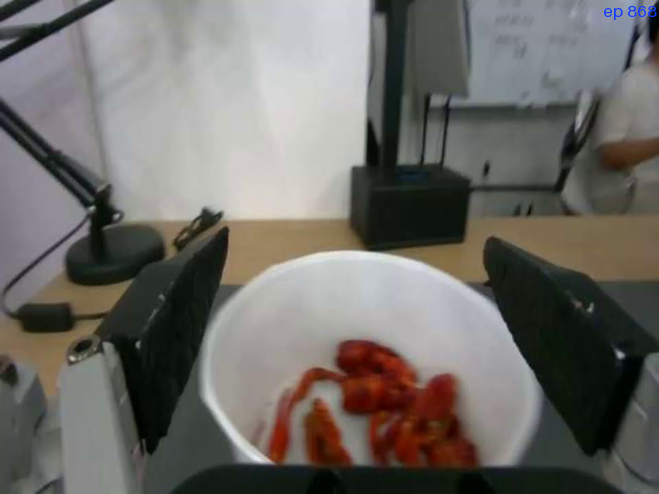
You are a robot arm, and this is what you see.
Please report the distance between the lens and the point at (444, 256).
The picture puts the point at (444, 256) at a depth of 58.0 cm.
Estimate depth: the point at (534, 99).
From the viewpoint of this photo, the point at (534, 99) is 279.2 cm away.
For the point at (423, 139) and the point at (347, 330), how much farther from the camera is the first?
Relative to the camera, the point at (423, 139) is deeper than the point at (347, 330) by 245.5 cm.
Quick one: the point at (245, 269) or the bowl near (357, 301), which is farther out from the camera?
Out of the bowl near (357, 301) and the point at (245, 269), the one further from the camera is the point at (245, 269).
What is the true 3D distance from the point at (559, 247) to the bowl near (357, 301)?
A string stretched from the point at (559, 247) to the bowl near (357, 301) would measure 50.5 cm.
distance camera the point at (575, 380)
The distance between the camera and the point at (575, 380) comes out to 8.3 cm.
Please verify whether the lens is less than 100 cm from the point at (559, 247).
yep
